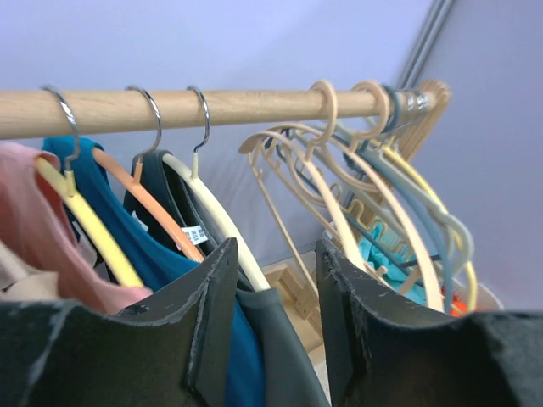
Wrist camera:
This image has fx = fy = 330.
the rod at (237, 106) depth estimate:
11 inches
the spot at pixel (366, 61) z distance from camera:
27 inches
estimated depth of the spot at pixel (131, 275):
9 inches
